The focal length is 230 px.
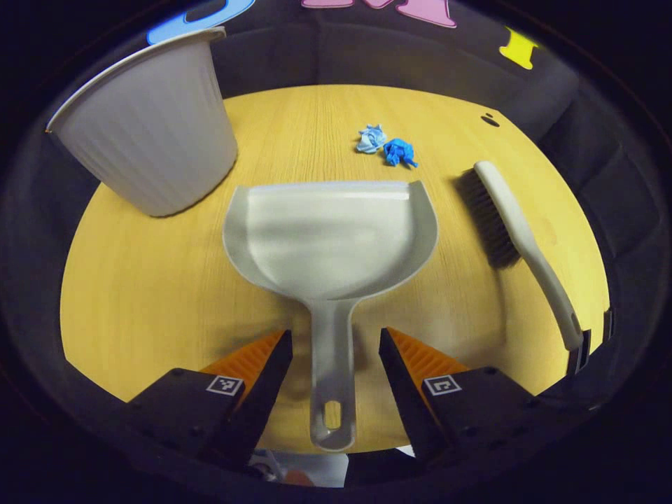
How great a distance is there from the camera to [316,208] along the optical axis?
8.28 inches

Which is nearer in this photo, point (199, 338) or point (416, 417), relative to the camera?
point (416, 417)

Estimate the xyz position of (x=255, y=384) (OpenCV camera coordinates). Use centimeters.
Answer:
(-3.4, 6.4, 7.6)

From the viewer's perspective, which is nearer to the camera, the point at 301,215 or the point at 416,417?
the point at 416,417

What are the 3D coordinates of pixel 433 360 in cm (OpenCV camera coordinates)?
(5.0, 6.2, 9.3)

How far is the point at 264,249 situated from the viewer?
0.648 feet

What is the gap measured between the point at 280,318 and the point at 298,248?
0.238 feet

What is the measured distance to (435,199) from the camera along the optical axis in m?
0.229

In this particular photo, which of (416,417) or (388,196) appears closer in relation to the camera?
(416,417)

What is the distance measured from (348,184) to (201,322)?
0.687 feet

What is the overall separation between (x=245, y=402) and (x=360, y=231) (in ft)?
0.584

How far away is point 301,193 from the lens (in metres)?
0.213

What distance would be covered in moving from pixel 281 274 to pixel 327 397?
121mm

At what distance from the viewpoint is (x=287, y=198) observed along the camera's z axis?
211 millimetres

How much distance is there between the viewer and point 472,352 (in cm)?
16.2

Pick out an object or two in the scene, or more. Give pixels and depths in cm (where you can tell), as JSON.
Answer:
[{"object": "wooden desktop", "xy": [150, 294]}, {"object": "small broom", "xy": [518, 238]}, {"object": "white dustpan", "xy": [330, 238], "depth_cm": 20.3}, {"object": "grey ribbed garbage bin", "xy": [154, 133]}]

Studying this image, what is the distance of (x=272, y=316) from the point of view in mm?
178

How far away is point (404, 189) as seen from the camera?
0.214 metres
